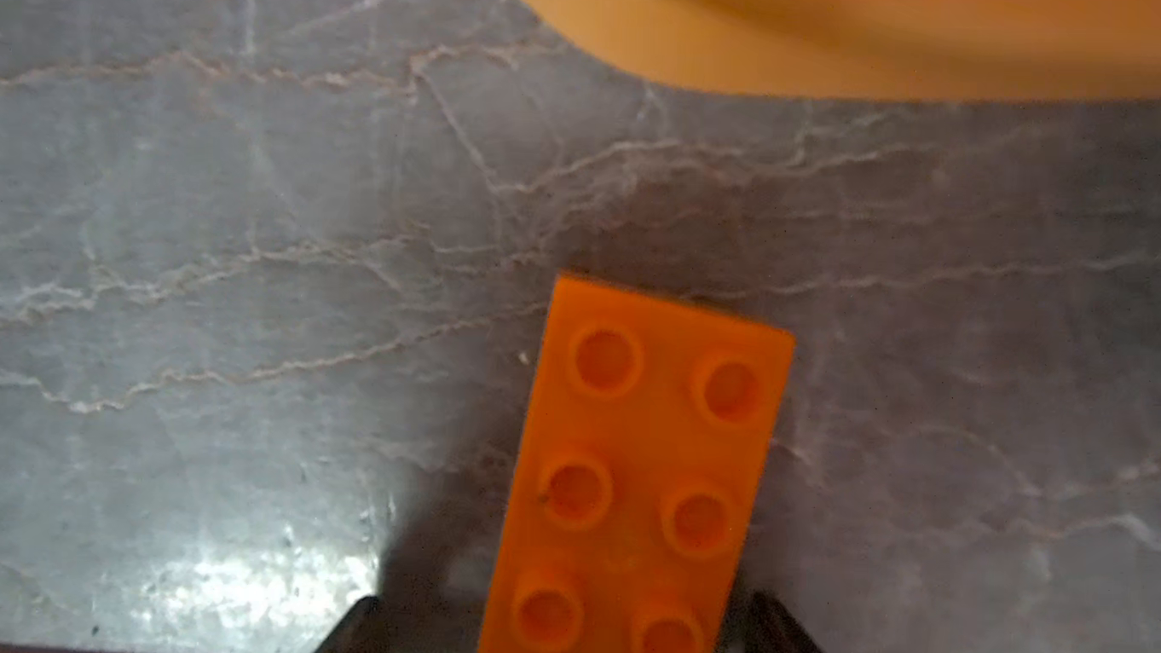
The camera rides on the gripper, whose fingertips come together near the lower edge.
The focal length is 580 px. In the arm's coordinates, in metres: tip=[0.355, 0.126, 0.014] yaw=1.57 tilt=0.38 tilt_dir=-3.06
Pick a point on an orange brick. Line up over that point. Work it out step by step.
Orange brick: at (634, 518)
Going straight down, the gripper lands at: (551, 635)
Offset right in the image ≈ 0.011 m
Offset up in the image ≈ 0.026 m
Image right, in the arm's axes = (cos(yaw), sin(yaw)) = (cos(1.57), sin(1.57)) = (0.001, 1.000)
Image up, in the arm's axes = (-sin(yaw), cos(yaw)) = (-1.000, 0.001)
Move = offset right × image right + offset up × image up = 0.011 × (0.001, 1.000) + 0.026 × (-1.000, 0.001) = (-0.026, 0.011) m
Goal = tip + move = (0.355, 0.126) + (-0.026, 0.011) = (0.329, 0.137) m
Distance to move = √((-0.026)² + 0.011²) = 0.028 m
Lined up before the move (within 0.02 m)? 0.028 ≥ 0.02, so no
